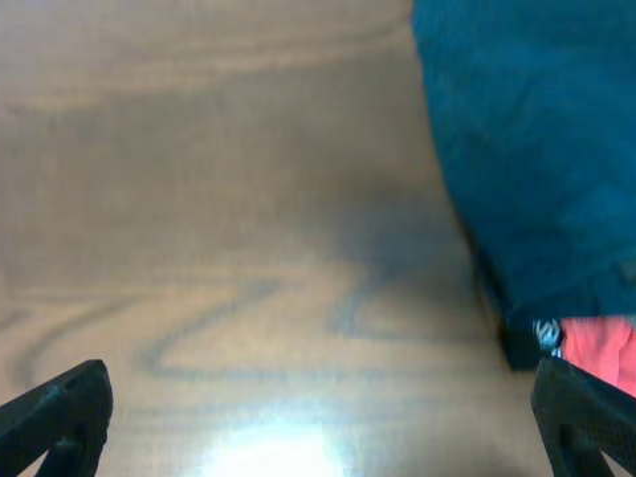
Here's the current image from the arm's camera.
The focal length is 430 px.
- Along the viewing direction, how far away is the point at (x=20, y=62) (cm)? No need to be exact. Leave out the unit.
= 39
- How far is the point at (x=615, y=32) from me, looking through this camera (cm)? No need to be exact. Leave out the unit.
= 28
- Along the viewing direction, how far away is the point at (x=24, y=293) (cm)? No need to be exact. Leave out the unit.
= 33
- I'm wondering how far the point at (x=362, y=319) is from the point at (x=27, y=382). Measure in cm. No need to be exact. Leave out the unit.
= 24
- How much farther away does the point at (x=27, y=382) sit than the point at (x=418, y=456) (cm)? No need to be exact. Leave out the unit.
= 4
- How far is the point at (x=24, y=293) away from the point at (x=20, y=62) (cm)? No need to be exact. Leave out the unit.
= 22
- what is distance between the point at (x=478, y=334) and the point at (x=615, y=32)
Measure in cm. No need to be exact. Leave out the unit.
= 22
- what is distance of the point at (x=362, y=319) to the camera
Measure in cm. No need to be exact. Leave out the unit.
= 29
